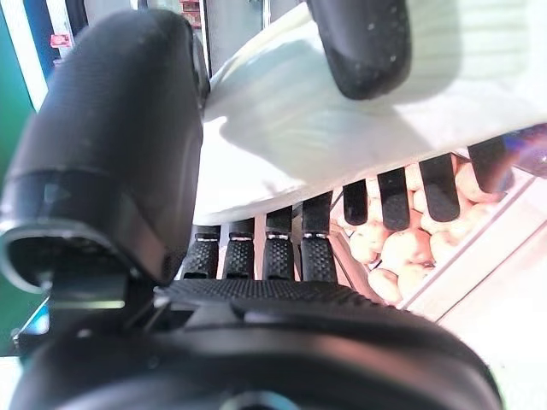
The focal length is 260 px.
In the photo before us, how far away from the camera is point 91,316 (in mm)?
51

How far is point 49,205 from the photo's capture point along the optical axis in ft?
0.15

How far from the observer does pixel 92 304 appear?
5.1 cm

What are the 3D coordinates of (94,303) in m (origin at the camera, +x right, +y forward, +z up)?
(-0.031, 0.051, -0.019)

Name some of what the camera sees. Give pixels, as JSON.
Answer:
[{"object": "cabbage", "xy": [343, 128]}]

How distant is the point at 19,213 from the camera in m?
0.04

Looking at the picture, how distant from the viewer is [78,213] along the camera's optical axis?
1.80 inches

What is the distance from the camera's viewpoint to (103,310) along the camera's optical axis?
51 mm

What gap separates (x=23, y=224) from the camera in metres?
0.04

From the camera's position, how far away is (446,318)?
42.7 cm
